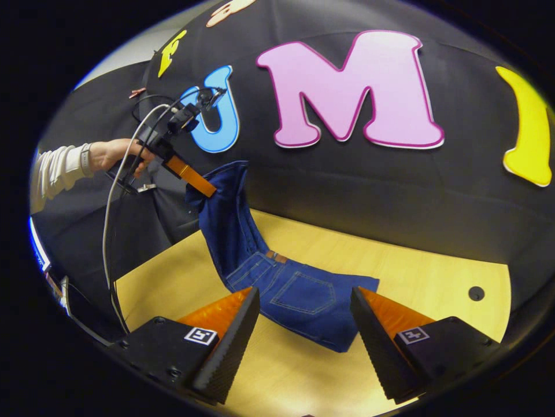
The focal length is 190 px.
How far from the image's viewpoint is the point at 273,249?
1.896 feet

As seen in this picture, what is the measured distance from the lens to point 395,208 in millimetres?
371

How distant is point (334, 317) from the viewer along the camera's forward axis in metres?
0.291

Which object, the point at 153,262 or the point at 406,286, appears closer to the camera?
the point at 406,286

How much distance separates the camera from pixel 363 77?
224mm

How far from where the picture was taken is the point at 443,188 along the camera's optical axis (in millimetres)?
259

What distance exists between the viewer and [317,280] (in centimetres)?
39.6

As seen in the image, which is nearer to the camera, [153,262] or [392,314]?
[392,314]

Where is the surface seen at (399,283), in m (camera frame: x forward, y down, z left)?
(0.338, 0.204, -0.286)

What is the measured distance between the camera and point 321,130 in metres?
0.358

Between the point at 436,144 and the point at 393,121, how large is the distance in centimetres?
9.3

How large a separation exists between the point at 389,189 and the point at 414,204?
74mm

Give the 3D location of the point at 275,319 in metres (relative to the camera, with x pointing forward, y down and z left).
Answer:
(0.323, 0.262, 0.011)

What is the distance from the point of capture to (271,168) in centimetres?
53.9

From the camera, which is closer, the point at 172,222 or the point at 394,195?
the point at 394,195

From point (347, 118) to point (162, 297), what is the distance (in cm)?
72.3

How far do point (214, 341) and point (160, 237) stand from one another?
1188 millimetres

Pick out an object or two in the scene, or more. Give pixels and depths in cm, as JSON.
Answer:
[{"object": "jeans", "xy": [296, 301], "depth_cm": 35.3}, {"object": "table", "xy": [435, 275], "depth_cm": 31.0}]
